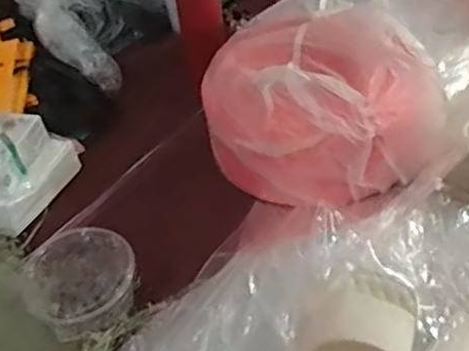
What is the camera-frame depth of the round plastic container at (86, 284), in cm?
67.2
